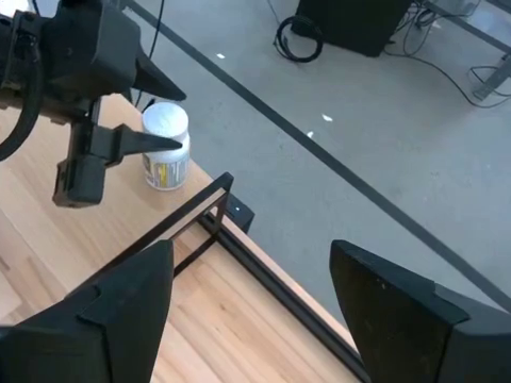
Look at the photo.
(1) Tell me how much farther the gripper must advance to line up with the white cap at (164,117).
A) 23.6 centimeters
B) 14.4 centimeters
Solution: A
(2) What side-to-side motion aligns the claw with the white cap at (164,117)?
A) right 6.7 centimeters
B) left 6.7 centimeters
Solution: B
